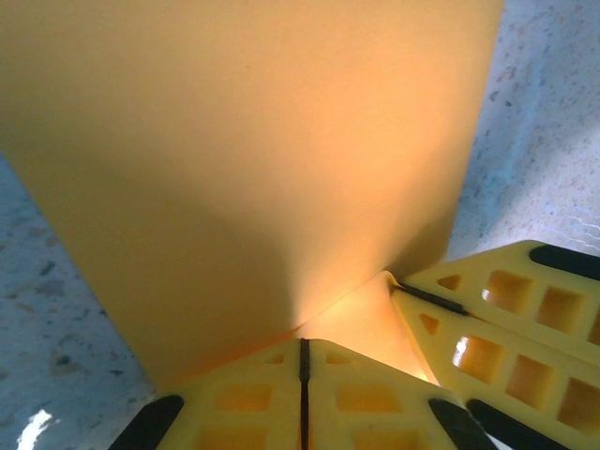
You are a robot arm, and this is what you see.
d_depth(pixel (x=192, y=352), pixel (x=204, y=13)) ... 0.026 metres
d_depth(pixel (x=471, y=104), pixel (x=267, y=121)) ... 0.039 metres
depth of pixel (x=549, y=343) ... 0.088 metres
